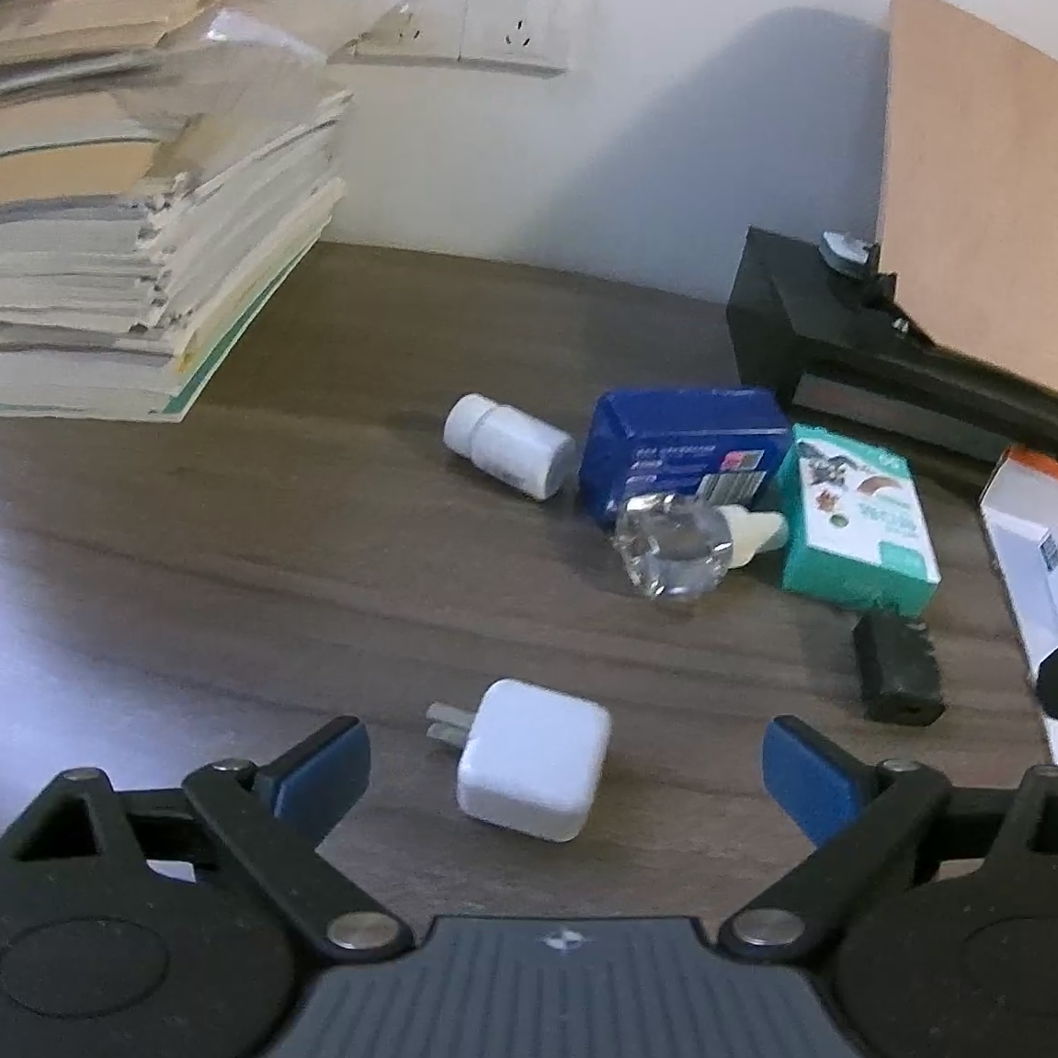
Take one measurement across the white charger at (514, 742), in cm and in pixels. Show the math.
Actual size ≈ 4.6 cm
Edges: (490, 824), (532, 684)
Size in pixels = sqrt((532 - 490)^2 + (824 - 684)^2) = 146 px
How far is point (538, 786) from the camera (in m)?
0.190
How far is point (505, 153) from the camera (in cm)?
46.3
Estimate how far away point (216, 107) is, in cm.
20.1
